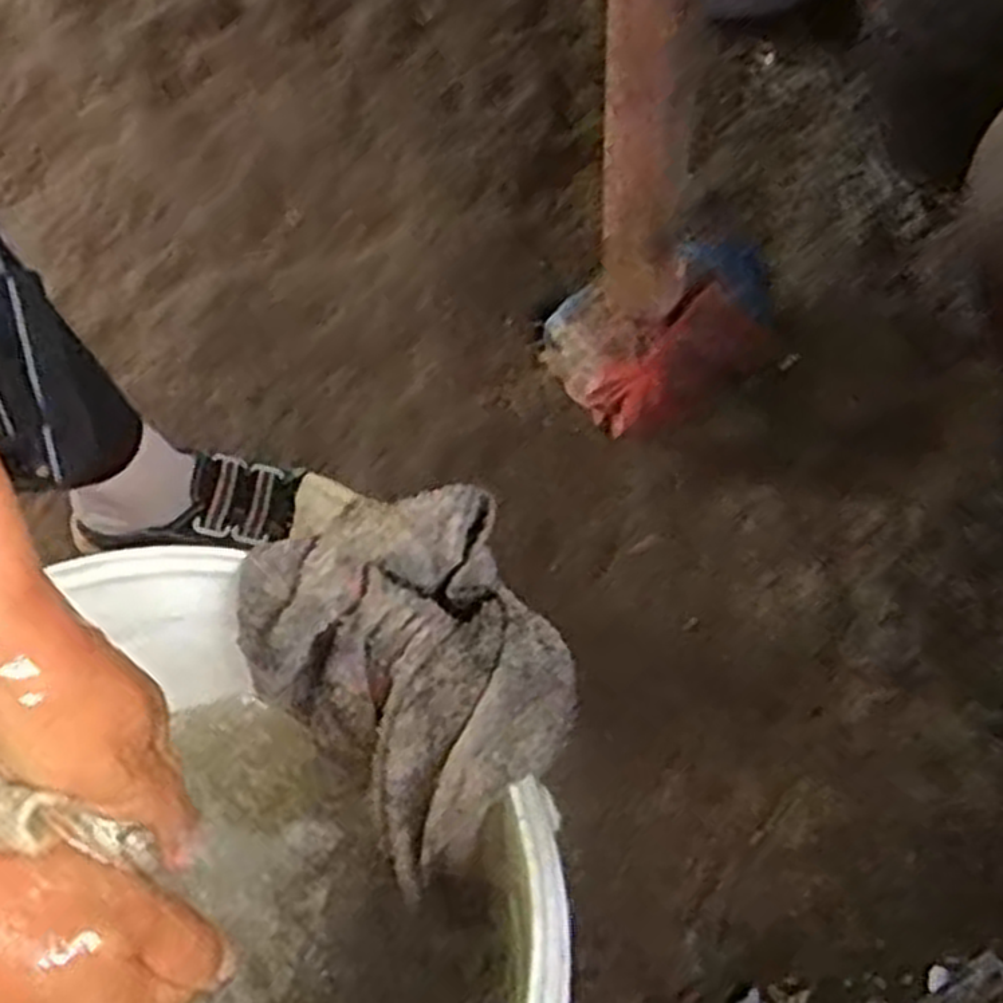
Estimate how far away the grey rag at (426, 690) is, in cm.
42.0
